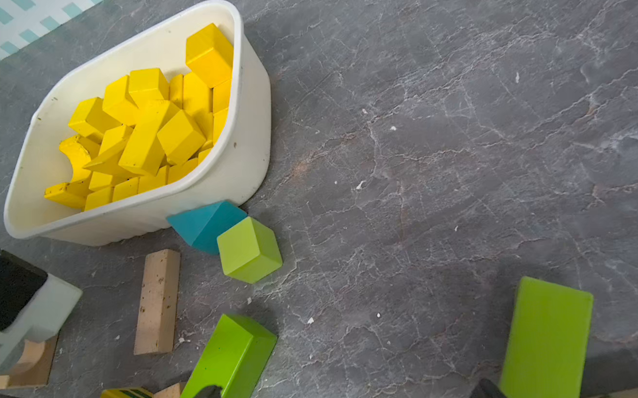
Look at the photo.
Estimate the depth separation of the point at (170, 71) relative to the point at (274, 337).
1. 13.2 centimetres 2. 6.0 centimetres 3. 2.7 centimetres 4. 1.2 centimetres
1.
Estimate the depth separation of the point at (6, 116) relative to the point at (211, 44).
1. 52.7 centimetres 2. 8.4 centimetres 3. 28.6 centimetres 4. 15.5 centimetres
3.
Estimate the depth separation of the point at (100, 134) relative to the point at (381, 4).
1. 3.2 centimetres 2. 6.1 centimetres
2.
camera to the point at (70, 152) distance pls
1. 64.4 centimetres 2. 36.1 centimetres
2.
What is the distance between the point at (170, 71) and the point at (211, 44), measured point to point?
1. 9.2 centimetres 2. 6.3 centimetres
1.
